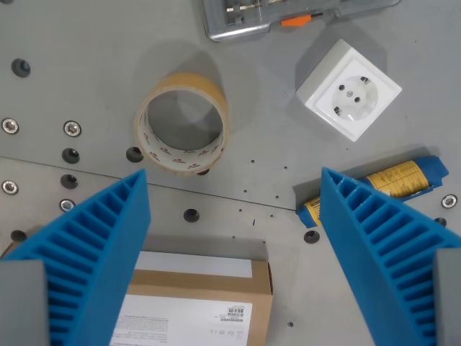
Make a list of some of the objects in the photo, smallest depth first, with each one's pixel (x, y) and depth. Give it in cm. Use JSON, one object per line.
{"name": "white power socket", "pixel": [345, 89], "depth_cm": 39.5}
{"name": "tape roll", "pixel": [175, 161], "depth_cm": 42.3}
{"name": "metal screw", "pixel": [11, 126], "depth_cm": 44.3}
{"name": "metal screw", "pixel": [71, 128], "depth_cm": 44.5}
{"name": "cardboard box", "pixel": [171, 299], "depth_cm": 45.9}
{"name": "metal screw", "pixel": [9, 187], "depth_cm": 47.3}
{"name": "metal screw", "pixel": [66, 205], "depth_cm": 48.3}
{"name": "metal screw", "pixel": [449, 201], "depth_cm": 48.3}

